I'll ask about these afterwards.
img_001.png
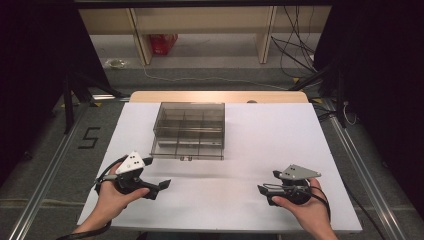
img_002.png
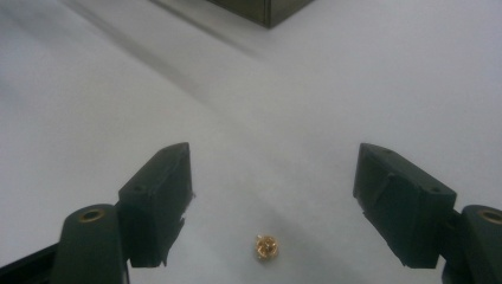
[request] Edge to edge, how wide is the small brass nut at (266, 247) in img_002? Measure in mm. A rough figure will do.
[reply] About 12 millimetres, judging by the image.
